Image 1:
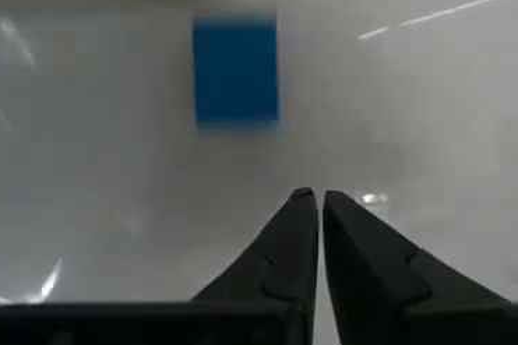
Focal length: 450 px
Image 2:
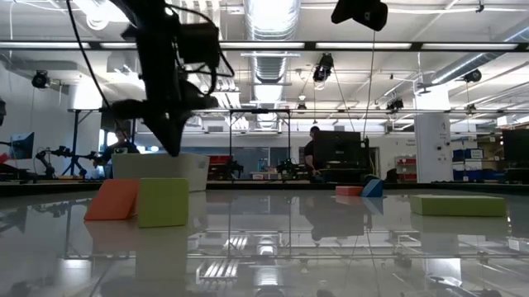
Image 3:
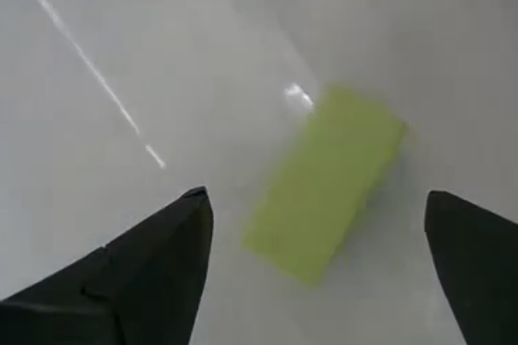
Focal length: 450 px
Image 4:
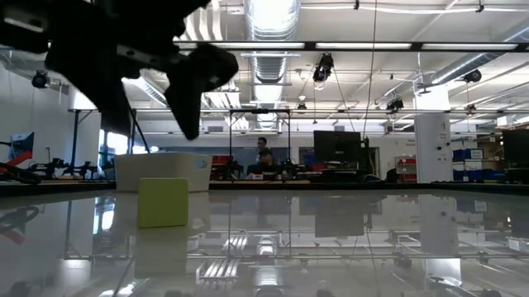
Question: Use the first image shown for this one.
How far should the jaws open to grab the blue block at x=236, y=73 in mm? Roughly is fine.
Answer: Approx. 29 mm

